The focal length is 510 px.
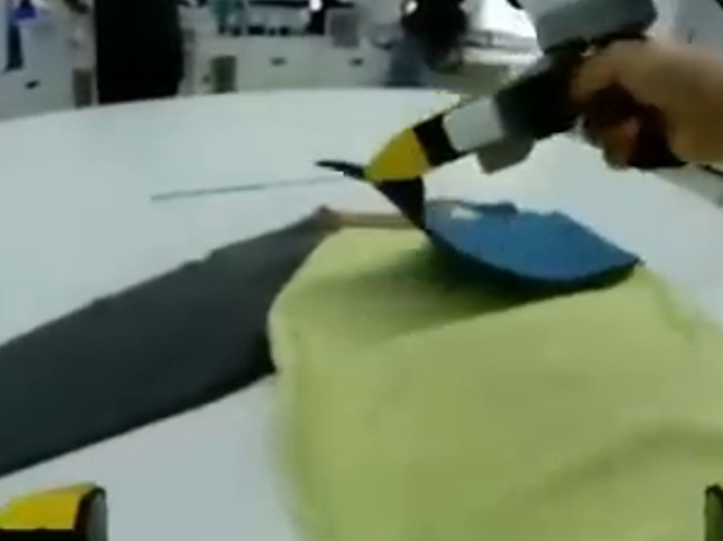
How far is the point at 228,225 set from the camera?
45.7cm

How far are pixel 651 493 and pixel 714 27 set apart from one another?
17.699 ft

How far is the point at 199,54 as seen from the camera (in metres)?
2.144

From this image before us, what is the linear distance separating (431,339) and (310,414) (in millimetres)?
96

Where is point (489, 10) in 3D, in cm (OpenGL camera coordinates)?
(137.4, 290.1, -507.7)

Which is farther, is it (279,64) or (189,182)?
(279,64)

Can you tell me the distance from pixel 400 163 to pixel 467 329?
0.115 metres

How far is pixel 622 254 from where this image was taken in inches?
16.33

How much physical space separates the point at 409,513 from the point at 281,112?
32.16 inches

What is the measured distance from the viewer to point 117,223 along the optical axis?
1.479 feet

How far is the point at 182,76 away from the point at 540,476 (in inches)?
82.28

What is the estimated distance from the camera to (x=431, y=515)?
0.198 m

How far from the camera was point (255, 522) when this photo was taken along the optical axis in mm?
196

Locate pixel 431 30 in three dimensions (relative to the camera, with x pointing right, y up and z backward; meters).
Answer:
(0.330, 1.196, -2.343)

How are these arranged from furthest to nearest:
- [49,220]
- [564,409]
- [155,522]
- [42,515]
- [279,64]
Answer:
[279,64] > [49,220] > [564,409] > [155,522] > [42,515]

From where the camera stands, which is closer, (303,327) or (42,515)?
(42,515)

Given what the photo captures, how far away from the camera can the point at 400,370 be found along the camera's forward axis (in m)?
0.281

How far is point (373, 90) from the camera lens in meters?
1.155

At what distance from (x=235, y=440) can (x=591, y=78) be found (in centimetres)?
24.6

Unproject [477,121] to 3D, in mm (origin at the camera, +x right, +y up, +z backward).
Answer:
(57, 75, -246)

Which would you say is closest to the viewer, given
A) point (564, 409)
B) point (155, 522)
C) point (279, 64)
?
point (155, 522)

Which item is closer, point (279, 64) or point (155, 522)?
point (155, 522)

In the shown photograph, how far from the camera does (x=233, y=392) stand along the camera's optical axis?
267 mm
